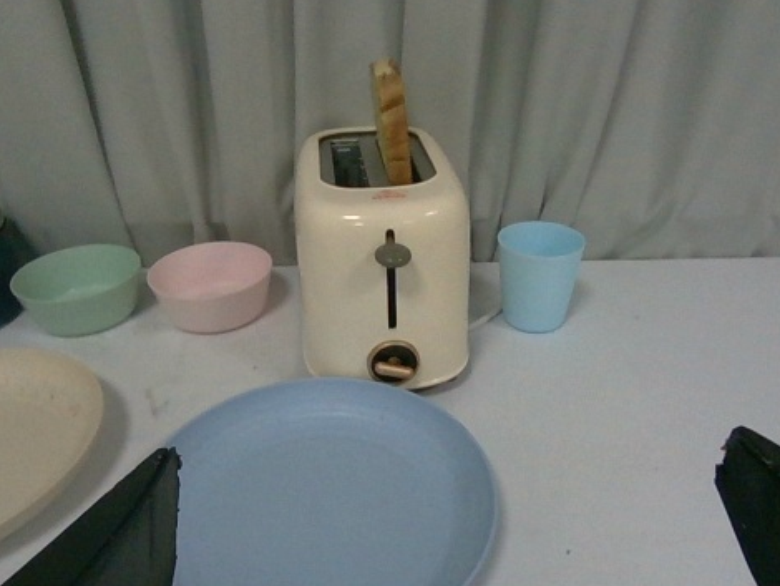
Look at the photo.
the cream toaster distance from fingertips - 13.7 inches
hand lateral shift for the blue plate @ (x=337, y=523) - left: 1.1 inches
remaining gripper advance to the blue plate @ (x=337, y=523) - 8.4 inches
the blue plate @ (x=337, y=523) above/below tool axis (wrist cam) - down: 10.1 inches
